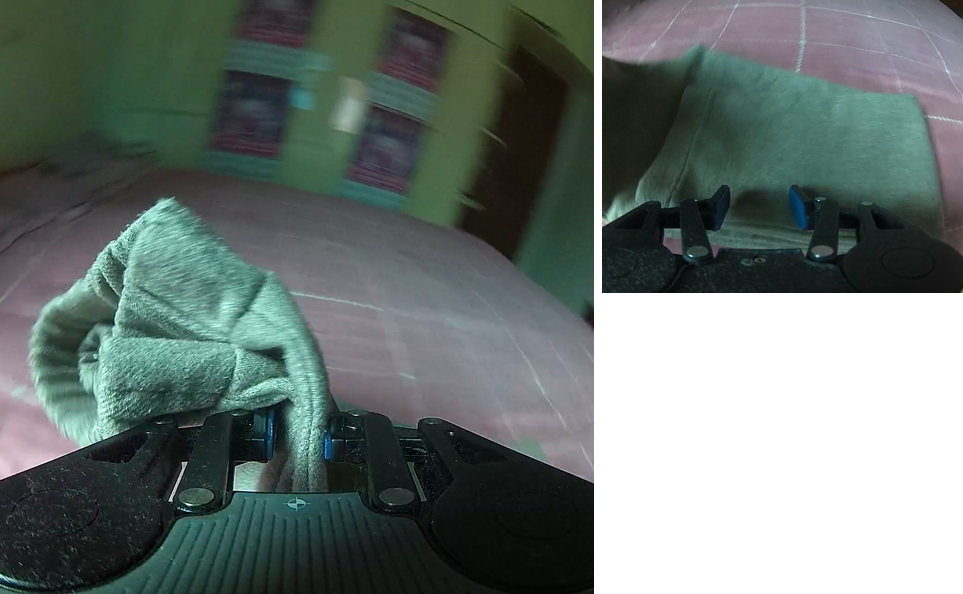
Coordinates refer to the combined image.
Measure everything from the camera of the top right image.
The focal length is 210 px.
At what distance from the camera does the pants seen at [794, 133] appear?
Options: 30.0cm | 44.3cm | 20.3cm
20.3cm
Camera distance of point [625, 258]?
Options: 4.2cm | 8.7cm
4.2cm
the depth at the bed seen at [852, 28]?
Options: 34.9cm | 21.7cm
34.9cm
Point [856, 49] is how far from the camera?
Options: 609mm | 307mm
307mm
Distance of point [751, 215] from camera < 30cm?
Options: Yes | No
Yes
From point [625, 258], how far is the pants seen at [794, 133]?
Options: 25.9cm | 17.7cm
17.7cm
